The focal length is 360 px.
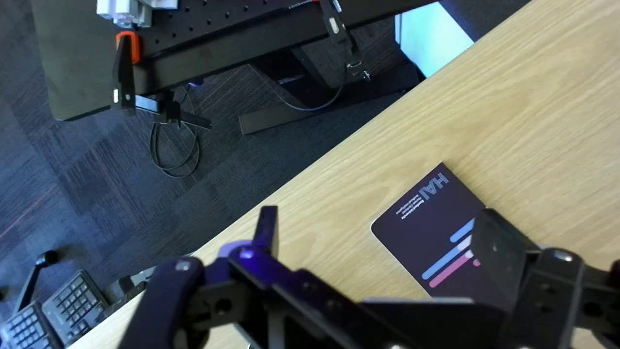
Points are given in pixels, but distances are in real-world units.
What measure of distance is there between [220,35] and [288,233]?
0.29 meters

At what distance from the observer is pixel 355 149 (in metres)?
0.51

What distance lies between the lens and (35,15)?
52.4cm

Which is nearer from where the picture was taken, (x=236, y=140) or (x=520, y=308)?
(x=520, y=308)

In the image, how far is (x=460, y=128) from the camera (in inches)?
18.89

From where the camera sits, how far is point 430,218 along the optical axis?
19.10 inches

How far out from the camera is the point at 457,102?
0.48m

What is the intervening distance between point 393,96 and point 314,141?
303 mm

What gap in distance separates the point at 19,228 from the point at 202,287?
189.2 centimetres

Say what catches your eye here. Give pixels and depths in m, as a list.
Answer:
- dark notebook (430, 234): 0.486 m

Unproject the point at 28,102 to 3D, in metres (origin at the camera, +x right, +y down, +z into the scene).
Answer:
(-1.203, -0.308, 1.533)

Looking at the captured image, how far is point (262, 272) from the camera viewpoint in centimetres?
10.4

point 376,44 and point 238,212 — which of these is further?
point 238,212

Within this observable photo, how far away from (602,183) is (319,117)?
889mm

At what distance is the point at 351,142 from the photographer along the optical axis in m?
0.51

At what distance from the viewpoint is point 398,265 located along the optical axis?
500 mm

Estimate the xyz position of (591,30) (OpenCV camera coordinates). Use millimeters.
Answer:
(348, -177, 442)
